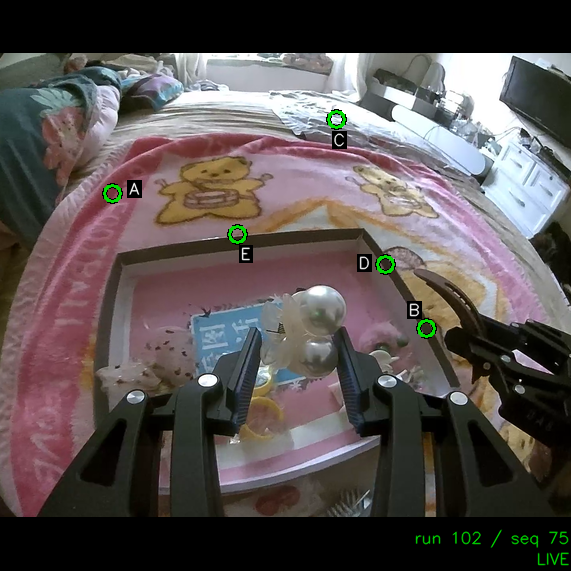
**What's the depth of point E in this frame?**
31.2 cm

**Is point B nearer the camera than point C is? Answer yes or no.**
yes

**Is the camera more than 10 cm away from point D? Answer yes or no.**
yes

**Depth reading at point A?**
33.2 cm

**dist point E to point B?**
25.4 cm

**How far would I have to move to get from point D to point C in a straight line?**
87.1 cm

